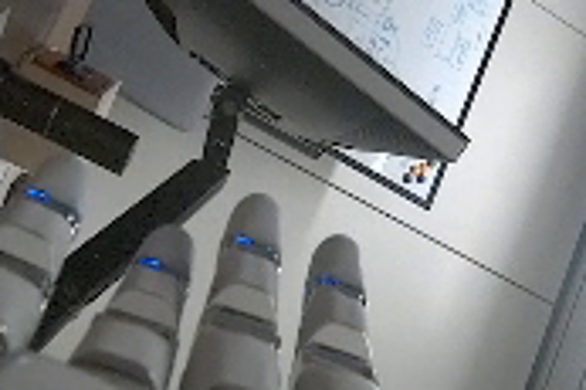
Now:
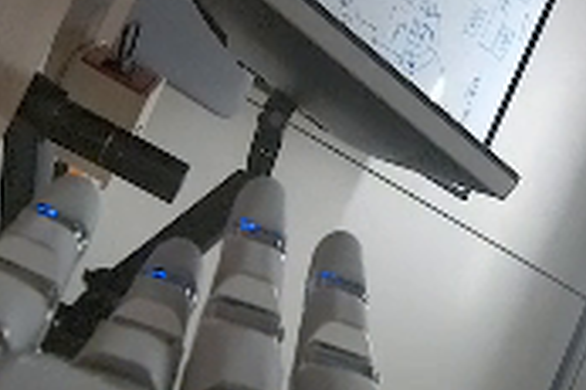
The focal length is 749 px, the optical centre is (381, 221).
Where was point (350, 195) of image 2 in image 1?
[315, 211]
